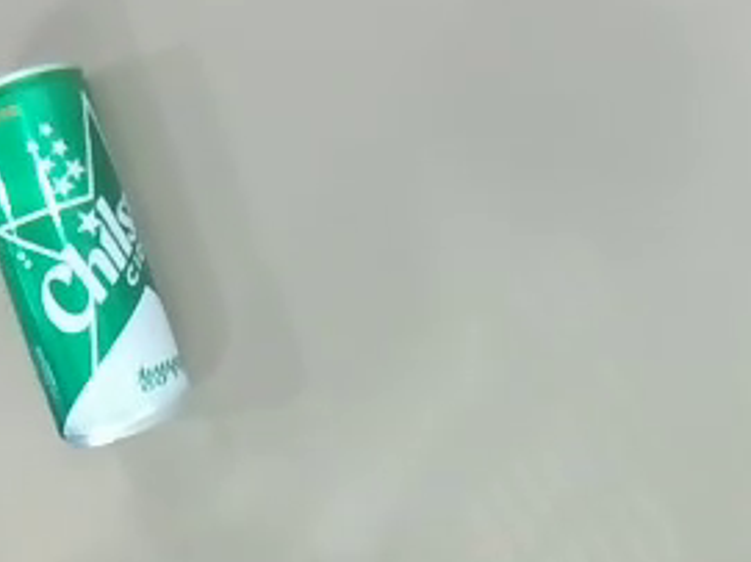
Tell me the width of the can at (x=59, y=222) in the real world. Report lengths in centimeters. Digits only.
5.0
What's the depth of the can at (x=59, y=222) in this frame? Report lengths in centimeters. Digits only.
32.7
